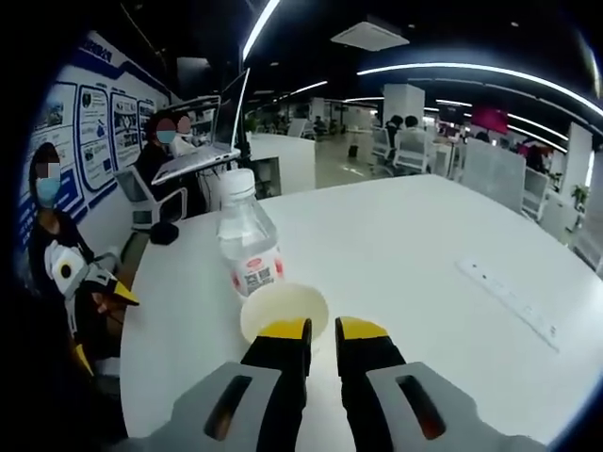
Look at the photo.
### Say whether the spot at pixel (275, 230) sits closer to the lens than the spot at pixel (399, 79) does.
Yes

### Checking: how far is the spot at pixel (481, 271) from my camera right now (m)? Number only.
0.29

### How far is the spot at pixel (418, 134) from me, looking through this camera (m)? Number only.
2.35

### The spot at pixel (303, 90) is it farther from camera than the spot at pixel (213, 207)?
Yes

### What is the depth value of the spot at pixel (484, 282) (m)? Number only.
0.26

